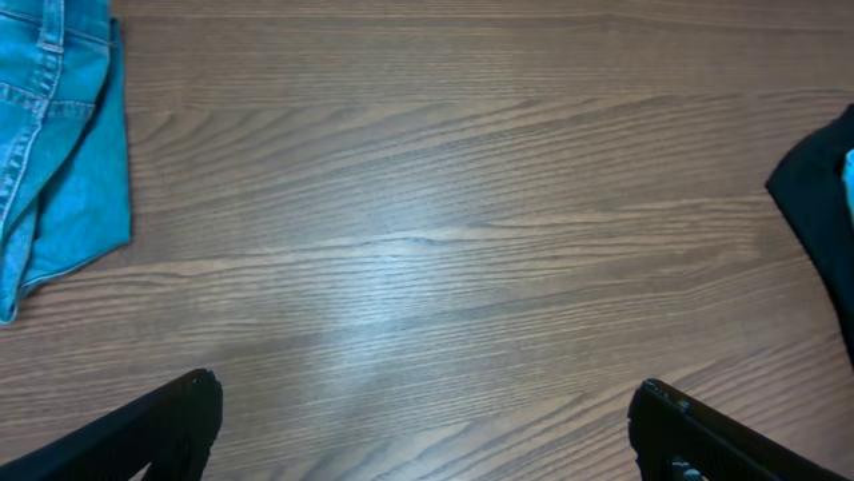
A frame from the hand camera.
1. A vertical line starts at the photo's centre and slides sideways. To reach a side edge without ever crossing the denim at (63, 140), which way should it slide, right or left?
Right.
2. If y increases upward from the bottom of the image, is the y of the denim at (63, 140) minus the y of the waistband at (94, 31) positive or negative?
Negative.
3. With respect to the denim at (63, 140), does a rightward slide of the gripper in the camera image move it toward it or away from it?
Away from it.
